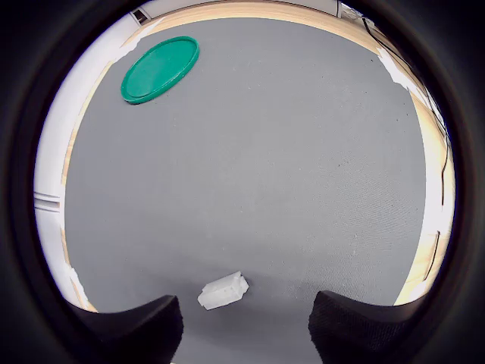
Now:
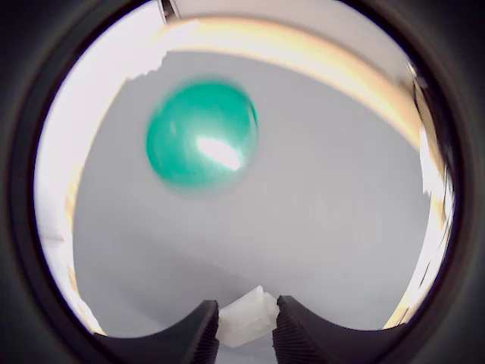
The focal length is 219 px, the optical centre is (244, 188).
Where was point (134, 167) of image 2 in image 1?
[113, 107]
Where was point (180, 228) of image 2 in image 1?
[140, 133]
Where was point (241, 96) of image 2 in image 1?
[187, 39]
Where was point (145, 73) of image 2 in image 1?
[125, 55]
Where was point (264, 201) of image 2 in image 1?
[204, 91]
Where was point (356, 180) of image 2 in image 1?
[295, 64]
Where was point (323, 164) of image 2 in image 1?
[256, 58]
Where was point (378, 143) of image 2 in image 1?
[317, 43]
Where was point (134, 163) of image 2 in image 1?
[113, 105]
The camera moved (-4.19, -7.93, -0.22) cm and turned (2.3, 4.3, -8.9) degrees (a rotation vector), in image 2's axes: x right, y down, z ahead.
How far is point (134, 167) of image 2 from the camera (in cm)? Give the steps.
Same point in image 1: (113, 107)
Lens distortion: too large to triangulate
Depth by eye ≈ 15.1 cm
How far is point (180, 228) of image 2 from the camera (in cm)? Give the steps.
Same point in image 1: (140, 133)
Lens distortion: too large to triangulate
Depth by eye ≈ 14.3 cm
